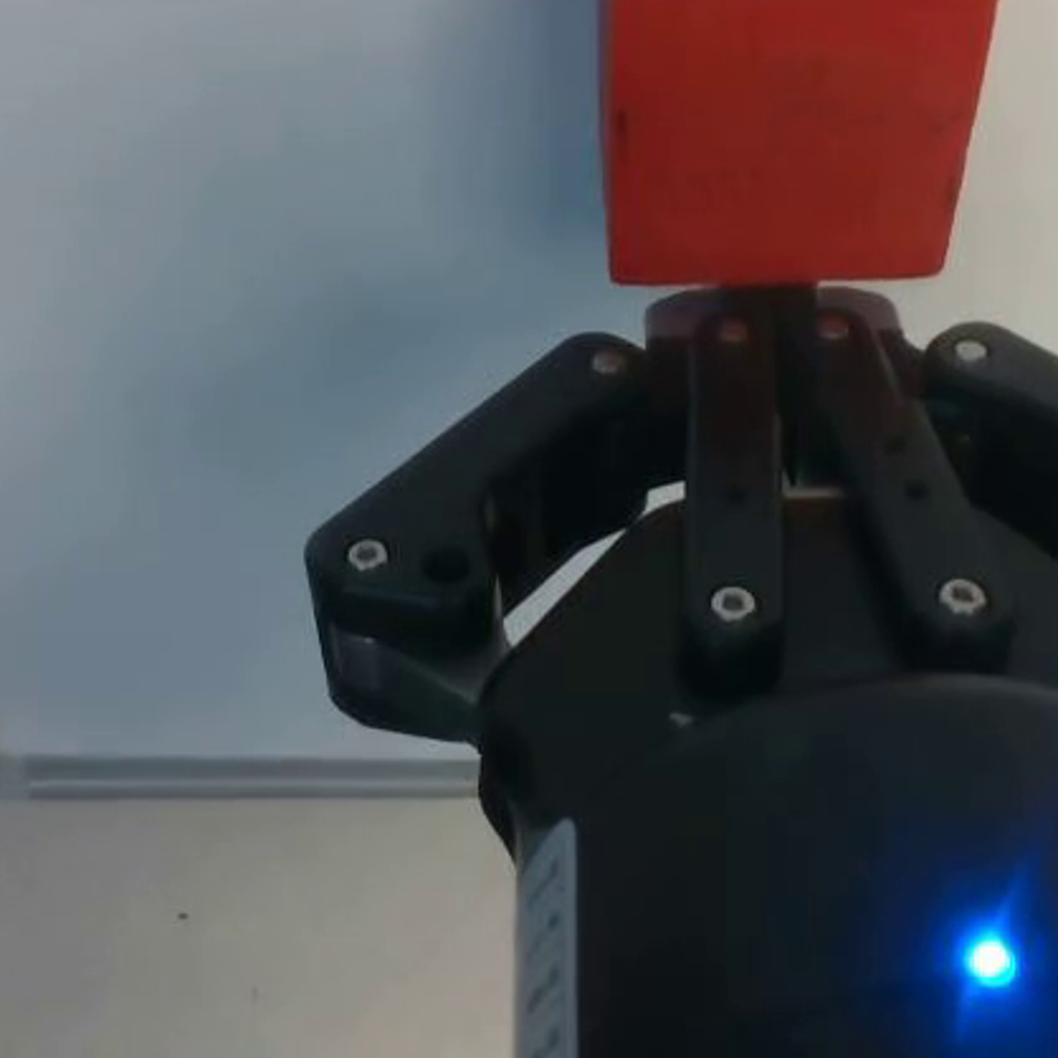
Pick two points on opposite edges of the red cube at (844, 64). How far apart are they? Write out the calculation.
True size ≈ 4.4 cm
Opposite edges: (603, 64), (985, 64)
Apparent size = 985 - 603 = 382 px
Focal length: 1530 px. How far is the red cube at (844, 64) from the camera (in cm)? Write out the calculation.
Distance = focal length · true size / apparent size = 1530 · 4.4 / 382 = 17.6 cm
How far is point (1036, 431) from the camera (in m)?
0.179
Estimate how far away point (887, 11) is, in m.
0.175
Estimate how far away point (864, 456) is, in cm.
16.0
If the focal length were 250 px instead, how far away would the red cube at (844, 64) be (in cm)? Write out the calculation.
Distance = focal length · true size / apparent size = 250 · 4.4 / 382 = 2.9 cm
